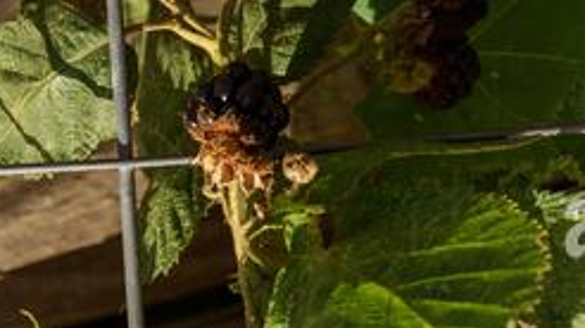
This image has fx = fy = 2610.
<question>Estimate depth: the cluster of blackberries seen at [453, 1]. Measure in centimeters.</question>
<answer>53.6 cm</answer>
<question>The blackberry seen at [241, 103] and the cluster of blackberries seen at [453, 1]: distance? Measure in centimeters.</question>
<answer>5.4 cm</answer>
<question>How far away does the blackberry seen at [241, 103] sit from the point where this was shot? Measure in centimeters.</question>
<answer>51.0 cm</answer>
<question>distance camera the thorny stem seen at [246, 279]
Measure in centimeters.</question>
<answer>54.2 cm</answer>
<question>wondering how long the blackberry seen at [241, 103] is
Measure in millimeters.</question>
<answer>19 mm</answer>
